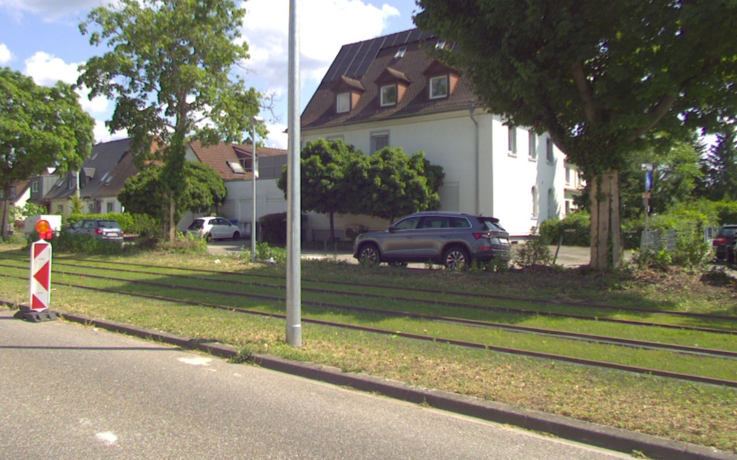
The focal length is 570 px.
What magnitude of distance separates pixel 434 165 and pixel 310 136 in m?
8.10

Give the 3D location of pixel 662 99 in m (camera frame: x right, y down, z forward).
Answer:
(5.73, -2.51, 11.89)

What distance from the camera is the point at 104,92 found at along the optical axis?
79.4 feet

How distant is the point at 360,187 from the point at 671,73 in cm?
1504

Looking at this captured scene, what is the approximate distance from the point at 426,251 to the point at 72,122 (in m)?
27.2

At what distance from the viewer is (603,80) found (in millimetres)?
12922

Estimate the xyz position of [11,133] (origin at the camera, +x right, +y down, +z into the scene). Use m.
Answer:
(-20.24, -5.30, 30.38)

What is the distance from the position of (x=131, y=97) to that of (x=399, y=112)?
13679mm

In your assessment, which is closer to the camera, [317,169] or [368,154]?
[317,169]

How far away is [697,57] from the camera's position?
11639 millimetres

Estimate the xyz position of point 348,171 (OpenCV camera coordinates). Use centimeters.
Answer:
(-102, -281, 2845)

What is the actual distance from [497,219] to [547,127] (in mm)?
12735

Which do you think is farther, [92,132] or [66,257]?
[92,132]

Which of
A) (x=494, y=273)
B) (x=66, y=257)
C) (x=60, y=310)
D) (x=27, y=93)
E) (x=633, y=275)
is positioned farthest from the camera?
(x=27, y=93)

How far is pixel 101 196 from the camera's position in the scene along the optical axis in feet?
176

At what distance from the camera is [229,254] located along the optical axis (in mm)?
34234

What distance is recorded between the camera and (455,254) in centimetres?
1565

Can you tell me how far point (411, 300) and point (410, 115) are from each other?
18552 mm

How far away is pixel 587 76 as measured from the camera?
13.3m

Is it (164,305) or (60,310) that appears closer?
(60,310)

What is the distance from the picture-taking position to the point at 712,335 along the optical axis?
9.34 meters

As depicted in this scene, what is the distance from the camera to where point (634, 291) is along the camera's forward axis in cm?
1277

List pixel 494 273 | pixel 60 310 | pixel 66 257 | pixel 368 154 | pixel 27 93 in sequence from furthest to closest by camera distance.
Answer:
pixel 27 93 > pixel 368 154 > pixel 66 257 > pixel 494 273 > pixel 60 310
